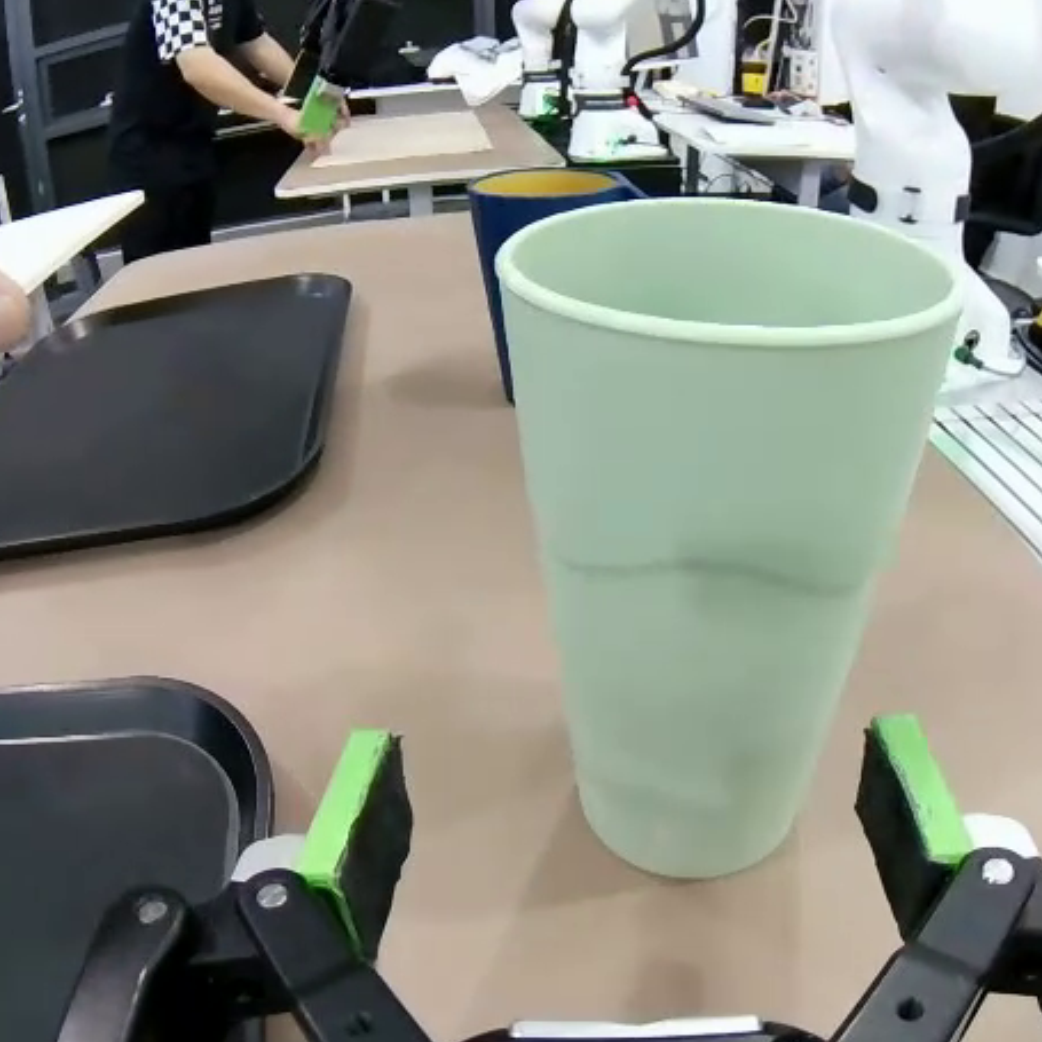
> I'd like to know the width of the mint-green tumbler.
7.3 cm
